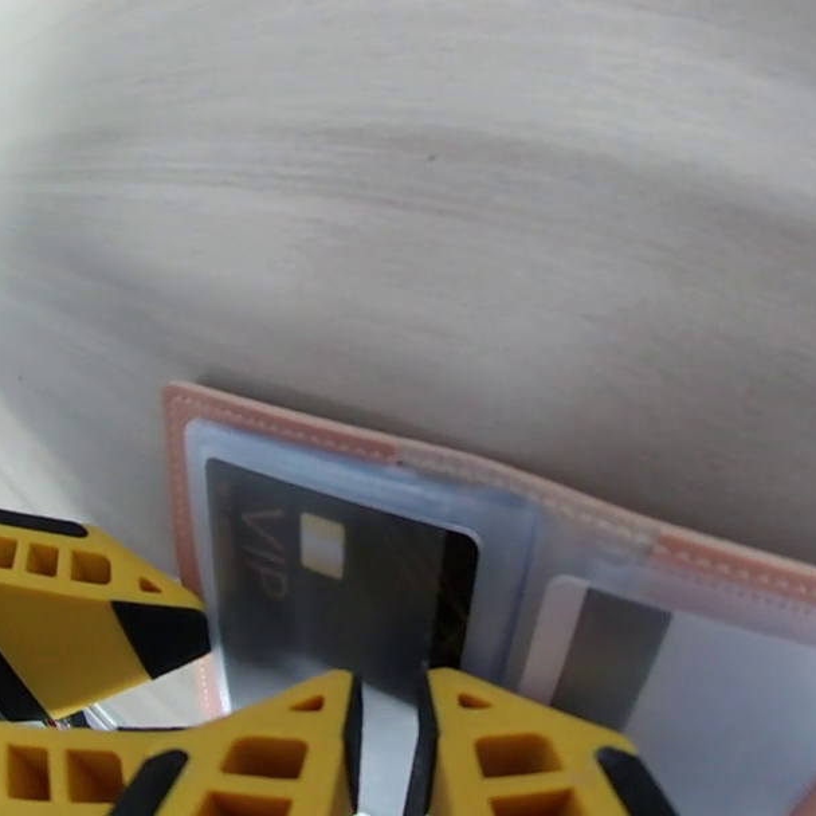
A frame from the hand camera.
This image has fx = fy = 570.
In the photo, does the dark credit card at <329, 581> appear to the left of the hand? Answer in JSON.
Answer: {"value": true}
